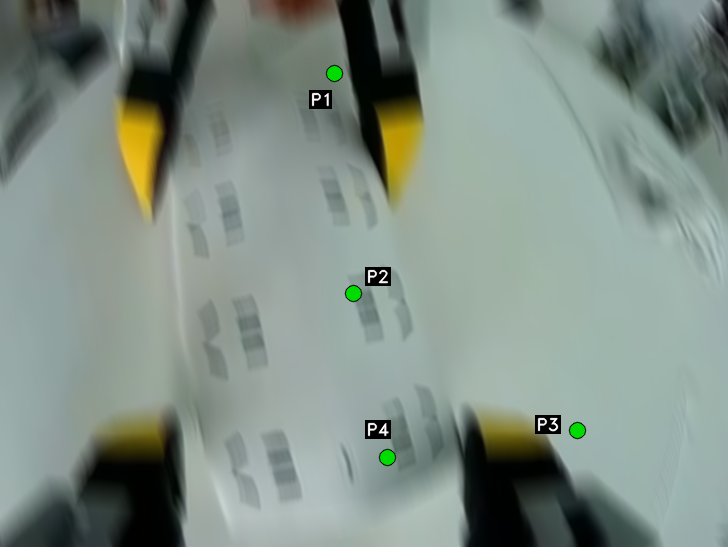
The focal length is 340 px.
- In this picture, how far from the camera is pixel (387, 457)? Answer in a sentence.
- I'd say 0.10 meters.
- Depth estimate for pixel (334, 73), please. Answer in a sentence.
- Its depth is about 0.20 meters.
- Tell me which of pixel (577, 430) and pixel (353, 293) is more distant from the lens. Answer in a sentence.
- It would be pixel (577, 430).
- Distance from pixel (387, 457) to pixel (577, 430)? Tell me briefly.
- Roughly 0.13 meters.
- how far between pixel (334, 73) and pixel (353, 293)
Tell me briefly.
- Close to 0.16 meters.
